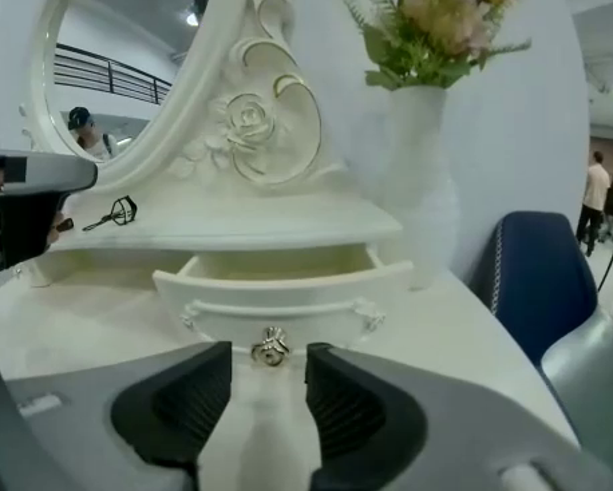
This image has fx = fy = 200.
Distance of the white vase at (422, 186) from the lens? Tell me briefly.
I'd estimate 7.0 inches.
Report the depth value at the spot at (237, 233). Tell me briefly.
About 5.6 inches from the camera.
Is the distance from the camera to the low shelf at (242, 224) smaller than the distance from the camera to the spot at (153, 154)? Return a boolean.
True
distance from camera to the spot at (387, 204)? Tell me briefly.
It's roughly 8.0 inches from the lens.
Compared with the spot at (244, 222), is the spot at (233, 83) closer to the camera? Return a boolean.
False
